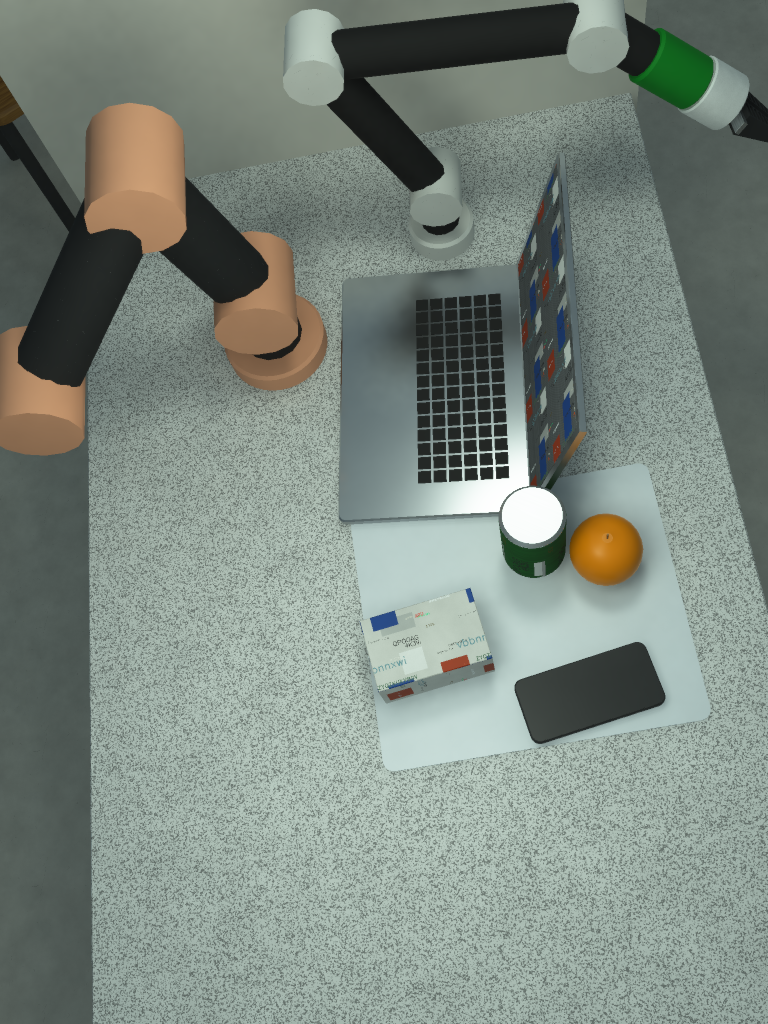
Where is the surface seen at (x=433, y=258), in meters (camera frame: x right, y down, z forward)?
(0.067, -0.341, 1.459)

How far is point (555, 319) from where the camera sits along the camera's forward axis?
1211 mm

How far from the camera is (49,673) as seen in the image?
6.889ft

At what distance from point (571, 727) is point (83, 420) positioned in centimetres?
64.2

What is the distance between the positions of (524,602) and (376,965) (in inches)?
16.85

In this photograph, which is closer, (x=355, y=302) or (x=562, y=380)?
(x=562, y=380)

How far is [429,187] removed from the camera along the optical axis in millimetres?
1348

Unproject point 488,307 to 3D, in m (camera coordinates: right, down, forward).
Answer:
(0.136, -0.265, 1.410)

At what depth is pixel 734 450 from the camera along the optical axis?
206.7cm

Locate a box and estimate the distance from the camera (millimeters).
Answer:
[427, 646], 1201 millimeters

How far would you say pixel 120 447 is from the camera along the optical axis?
1.428 meters

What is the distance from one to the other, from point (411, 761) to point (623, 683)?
0.826ft

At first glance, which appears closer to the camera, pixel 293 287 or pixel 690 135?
pixel 293 287

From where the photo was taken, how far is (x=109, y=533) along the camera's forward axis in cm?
138.3

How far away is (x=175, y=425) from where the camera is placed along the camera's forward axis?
56.25 inches

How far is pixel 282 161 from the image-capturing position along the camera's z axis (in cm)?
156.9

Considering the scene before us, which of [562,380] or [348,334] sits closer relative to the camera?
[562,380]

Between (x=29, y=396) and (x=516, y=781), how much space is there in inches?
26.56

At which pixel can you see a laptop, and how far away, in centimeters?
[462, 380], 137.4 centimeters
